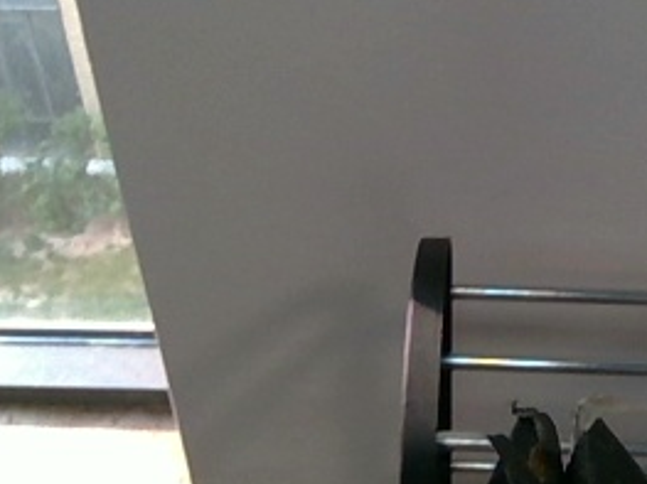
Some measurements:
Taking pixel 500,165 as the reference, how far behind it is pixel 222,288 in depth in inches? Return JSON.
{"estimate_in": 3.4}
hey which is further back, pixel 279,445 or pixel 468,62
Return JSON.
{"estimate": "pixel 279,445"}
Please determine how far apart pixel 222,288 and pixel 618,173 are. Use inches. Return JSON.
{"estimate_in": 9.9}
